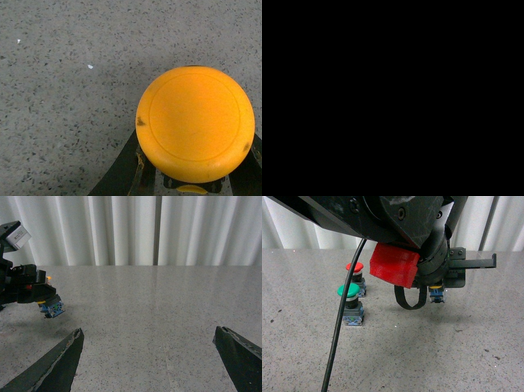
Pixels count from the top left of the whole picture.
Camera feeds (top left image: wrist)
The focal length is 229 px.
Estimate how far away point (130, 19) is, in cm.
19.2
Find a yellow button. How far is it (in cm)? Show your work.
Location: (194, 122)
Endpoints: (135, 124), (254, 124)
Apparent size = 254 - 135 = 119 px
Physical size ≈ 3.7 cm
Depth = focal length × physical size / apparent size = 229 × 3.7 / 119 = 7.1 cm
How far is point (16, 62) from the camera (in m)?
0.160
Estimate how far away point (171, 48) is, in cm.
18.8
